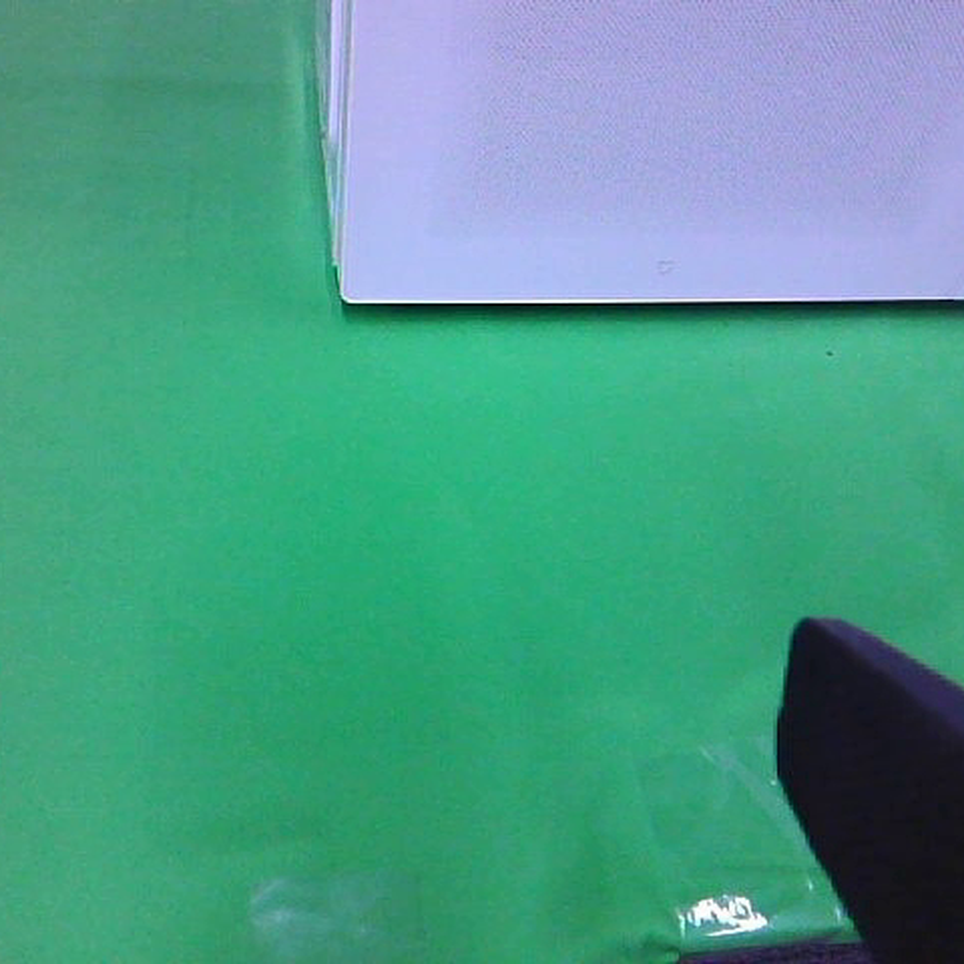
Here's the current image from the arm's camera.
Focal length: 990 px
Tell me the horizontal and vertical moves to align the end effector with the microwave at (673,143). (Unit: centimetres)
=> 13.2 right, 3.8 up
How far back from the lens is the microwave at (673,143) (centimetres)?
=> 44.2
